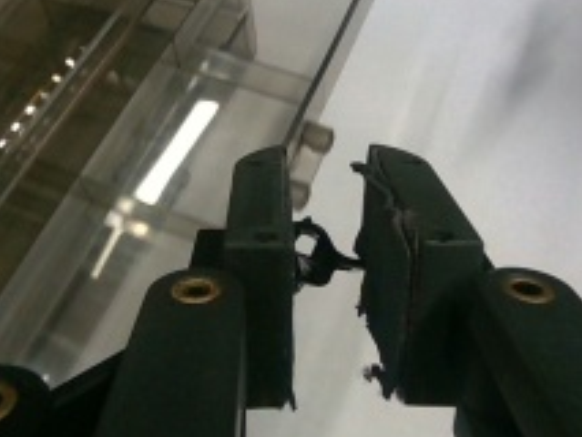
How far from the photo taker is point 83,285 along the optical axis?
0.839 ft

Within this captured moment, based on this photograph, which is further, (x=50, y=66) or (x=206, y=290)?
(x=50, y=66)

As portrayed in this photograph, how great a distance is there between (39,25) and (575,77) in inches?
11.14

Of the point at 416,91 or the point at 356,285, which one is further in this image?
the point at 416,91

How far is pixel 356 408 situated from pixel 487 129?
0.532 ft

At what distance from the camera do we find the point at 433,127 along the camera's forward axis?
12.62 inches

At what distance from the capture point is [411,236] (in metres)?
0.079

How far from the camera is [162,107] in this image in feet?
0.813

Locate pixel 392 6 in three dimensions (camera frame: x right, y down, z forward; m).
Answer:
(0.063, -0.133, 0.365)

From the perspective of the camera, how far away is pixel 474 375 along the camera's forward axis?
7.7 centimetres

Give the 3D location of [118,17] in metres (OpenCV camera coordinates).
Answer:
(-0.065, -0.076, 0.217)

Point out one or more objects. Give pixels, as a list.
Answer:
- smoky clear drawer box (31,124)

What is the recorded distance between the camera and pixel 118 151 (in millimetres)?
227

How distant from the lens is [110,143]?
0.724ft

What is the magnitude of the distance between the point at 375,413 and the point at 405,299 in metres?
0.187

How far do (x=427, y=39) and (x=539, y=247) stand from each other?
0.141m

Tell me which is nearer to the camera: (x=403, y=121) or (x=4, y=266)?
(x=4, y=266)

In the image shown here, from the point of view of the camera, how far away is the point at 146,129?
24.1 centimetres
